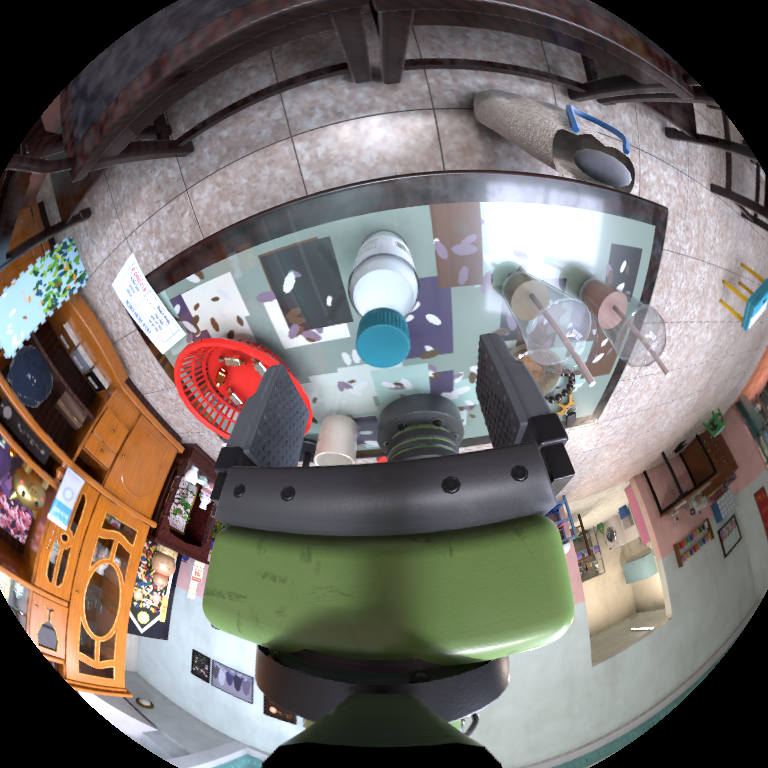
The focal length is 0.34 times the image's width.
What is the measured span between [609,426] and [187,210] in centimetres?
261.2

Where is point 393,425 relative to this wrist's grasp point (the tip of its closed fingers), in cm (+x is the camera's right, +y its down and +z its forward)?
(1.8, 8.0, 35.3)

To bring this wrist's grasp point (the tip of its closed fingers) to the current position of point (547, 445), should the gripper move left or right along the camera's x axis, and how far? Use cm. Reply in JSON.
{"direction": "right", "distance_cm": 4.9}

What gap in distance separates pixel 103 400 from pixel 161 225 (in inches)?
46.01

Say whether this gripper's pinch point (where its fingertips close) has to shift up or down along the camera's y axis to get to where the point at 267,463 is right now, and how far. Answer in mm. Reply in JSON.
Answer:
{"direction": "down", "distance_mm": 36}

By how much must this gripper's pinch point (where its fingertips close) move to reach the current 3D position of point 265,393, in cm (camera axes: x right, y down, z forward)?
(-5.3, 0.7, -2.2)

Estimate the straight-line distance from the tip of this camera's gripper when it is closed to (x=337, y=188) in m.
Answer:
0.28

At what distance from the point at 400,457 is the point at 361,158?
2.487ft

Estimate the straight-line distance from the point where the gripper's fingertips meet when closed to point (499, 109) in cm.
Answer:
68.1

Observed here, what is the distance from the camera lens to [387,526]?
0.05 meters

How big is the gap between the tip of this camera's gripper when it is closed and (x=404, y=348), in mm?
29

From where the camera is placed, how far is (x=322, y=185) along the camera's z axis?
23.11 inches

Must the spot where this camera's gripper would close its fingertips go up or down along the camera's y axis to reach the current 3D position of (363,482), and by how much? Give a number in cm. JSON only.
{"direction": "down", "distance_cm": 2.8}

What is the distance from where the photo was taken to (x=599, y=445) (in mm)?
1575

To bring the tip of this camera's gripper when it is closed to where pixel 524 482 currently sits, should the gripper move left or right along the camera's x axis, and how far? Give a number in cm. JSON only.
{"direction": "right", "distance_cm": 3.4}

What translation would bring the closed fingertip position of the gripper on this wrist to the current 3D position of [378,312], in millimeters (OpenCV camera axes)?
(-3, -39, 20)

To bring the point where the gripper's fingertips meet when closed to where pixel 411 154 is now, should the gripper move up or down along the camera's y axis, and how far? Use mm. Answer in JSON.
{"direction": "up", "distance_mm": 628}

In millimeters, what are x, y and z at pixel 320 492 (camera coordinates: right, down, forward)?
(-17, 28, 64)

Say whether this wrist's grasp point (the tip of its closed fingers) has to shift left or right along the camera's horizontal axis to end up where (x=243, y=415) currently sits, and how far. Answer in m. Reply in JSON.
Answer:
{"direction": "left", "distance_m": 0.060}

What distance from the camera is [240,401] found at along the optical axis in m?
0.49
